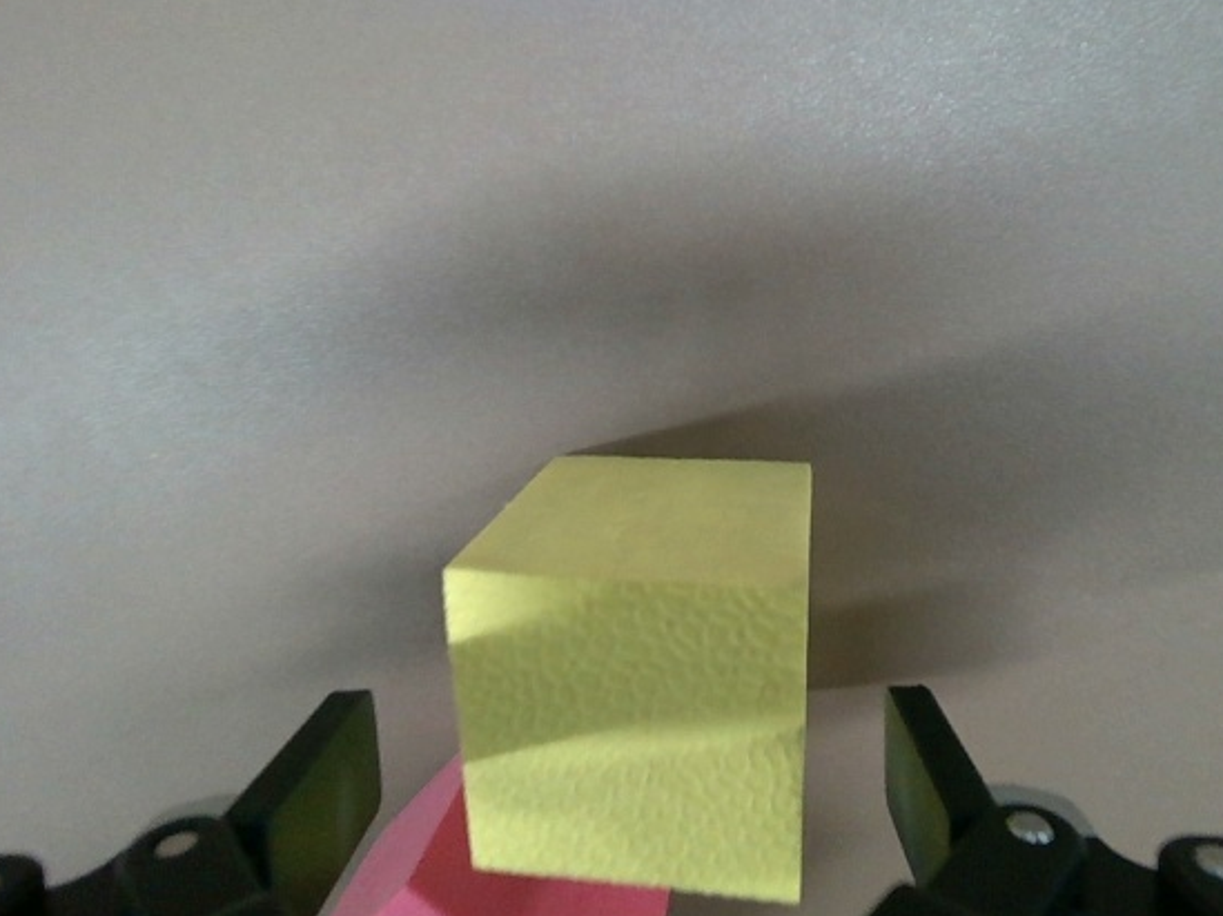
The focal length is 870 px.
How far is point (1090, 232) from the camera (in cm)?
17.5
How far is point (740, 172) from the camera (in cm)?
18.1
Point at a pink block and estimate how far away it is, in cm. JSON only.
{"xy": [413, 874], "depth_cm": 17.0}
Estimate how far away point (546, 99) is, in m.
0.183
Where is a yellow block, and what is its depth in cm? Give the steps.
Position in the image: (627, 609)
Endpoints: (452, 672), (804, 682)
Size in pixels = √((804 - 452)² + (682 - 672)²) = 352 px
Real size ≈ 5.7 cm
Distance from the camera = focal length · real size / size in pixels = 870 · 5.7 / 352 = 14.1 cm
